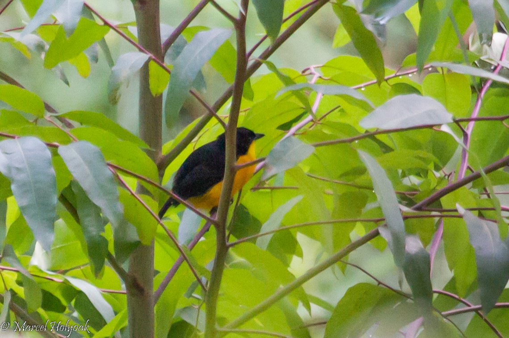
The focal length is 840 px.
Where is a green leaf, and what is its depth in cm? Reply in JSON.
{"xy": [386, 207], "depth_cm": 55.0}
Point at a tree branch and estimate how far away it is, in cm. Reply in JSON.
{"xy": [163, 226], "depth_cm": 64.8}
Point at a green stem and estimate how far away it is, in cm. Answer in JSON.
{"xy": [302, 279], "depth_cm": 64.5}
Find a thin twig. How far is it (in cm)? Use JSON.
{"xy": [331, 222], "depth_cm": 62.8}
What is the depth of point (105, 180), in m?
0.585
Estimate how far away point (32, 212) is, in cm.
55.4
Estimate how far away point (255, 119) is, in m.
0.737
